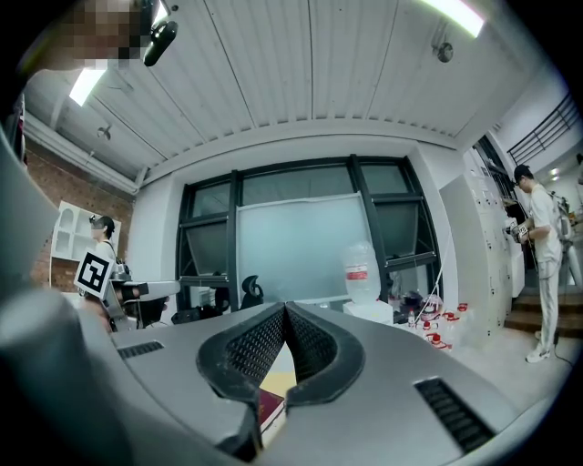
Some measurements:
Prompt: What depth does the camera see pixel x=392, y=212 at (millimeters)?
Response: 1518 millimeters.

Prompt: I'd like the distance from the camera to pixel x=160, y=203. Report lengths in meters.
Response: 1.571 meters.

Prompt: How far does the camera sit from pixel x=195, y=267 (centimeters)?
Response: 180.2 centimeters.

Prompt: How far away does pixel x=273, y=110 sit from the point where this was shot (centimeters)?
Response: 126.2 centimeters.

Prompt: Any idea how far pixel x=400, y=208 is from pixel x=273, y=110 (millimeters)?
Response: 1969 millimeters.

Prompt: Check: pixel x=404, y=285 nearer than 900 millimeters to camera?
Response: Nope.

